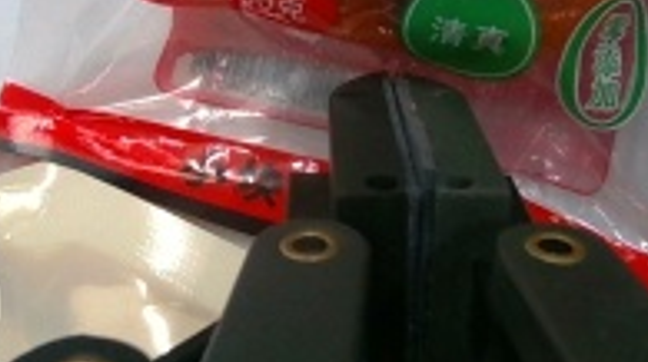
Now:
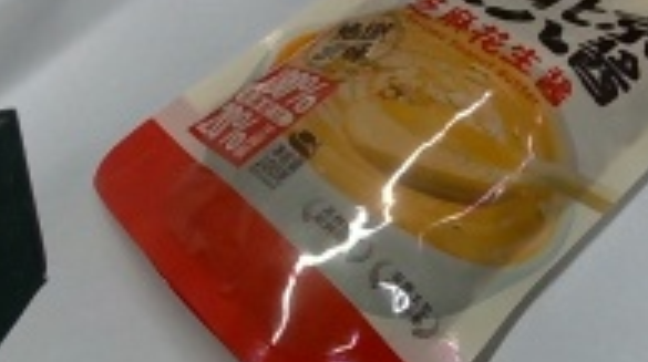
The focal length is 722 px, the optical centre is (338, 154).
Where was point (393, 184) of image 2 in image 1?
out of view
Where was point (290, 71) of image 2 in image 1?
out of view
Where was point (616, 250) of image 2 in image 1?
out of view
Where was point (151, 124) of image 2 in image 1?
out of view
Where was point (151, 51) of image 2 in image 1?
out of view
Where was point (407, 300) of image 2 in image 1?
out of view
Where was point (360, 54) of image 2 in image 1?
out of view
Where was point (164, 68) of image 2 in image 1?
out of view
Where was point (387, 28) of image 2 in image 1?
out of view
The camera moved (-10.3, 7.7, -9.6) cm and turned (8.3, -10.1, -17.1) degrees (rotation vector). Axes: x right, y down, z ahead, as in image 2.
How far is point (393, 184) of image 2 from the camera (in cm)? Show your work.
In image 1: out of view, so can't triangulate
Depth by eye ≈ 14.5 cm
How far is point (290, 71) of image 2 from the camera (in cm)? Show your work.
In image 1: out of view, so can't triangulate
Depth by eye ≈ 17.0 cm
